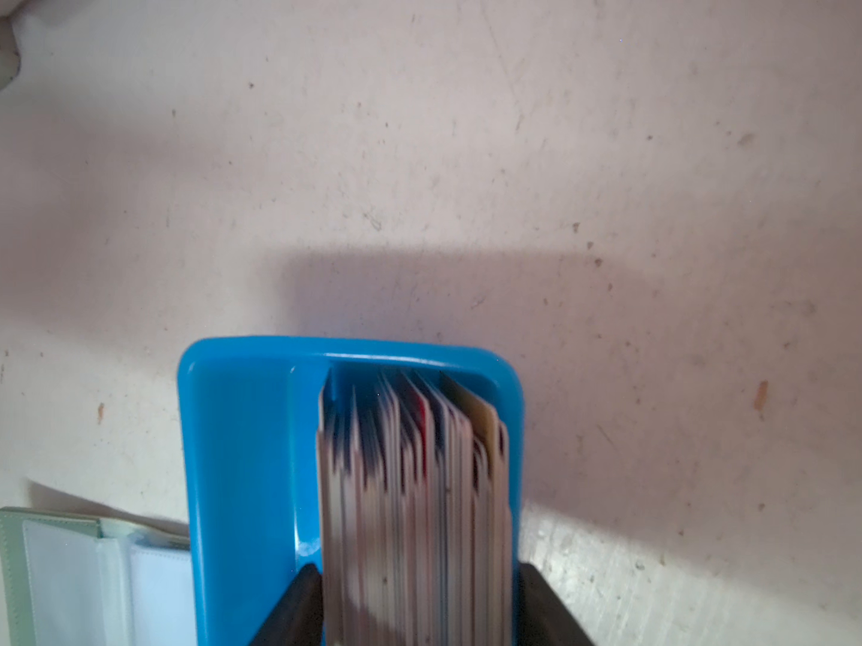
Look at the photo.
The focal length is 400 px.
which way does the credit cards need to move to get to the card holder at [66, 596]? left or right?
Left
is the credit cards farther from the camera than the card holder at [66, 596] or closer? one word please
Closer
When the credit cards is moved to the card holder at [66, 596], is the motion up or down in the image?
Down
